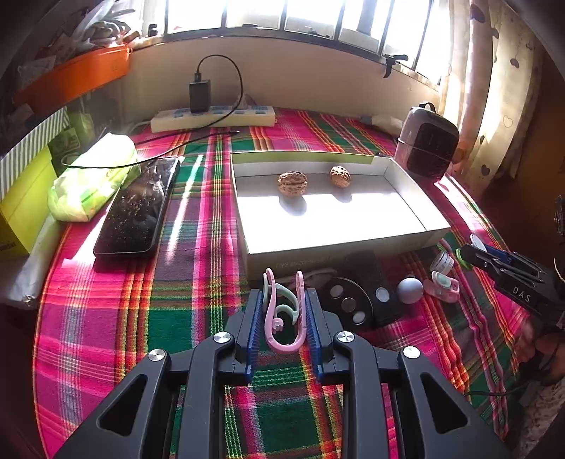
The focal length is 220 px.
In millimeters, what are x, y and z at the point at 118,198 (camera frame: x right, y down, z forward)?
(-192, -48, 199)

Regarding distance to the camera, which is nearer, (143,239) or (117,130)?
(143,239)

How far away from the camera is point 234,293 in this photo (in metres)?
0.165

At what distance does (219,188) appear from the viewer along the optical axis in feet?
0.795

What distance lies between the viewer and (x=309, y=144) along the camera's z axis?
1.154ft

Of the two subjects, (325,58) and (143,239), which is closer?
(143,239)

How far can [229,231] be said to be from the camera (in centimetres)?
20.4

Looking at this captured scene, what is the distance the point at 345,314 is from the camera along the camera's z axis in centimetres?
14.4

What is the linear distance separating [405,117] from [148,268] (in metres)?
0.764

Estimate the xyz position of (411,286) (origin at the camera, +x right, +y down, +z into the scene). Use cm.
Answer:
(11.4, 4.1, 16.4)

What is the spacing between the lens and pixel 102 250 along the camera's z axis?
6.15 inches

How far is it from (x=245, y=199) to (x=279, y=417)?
0.208m

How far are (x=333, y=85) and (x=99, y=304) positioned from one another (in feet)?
2.100

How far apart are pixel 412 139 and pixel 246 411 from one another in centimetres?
41.0

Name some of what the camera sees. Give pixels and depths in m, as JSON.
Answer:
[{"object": "grey ball-shaped knob", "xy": [410, 290], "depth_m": 0.164}, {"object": "pink case", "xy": [443, 284], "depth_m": 0.169}, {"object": "small heater", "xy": [426, 141], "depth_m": 0.280}, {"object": "black remote-like block", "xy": [374, 286], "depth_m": 0.160}, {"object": "open white cardboard box", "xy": [339, 244], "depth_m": 0.163}, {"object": "phone", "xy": [138, 208], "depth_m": 0.195}]

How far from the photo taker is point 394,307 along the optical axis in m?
0.150

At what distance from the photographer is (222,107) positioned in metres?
0.389

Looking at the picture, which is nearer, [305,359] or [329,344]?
[329,344]
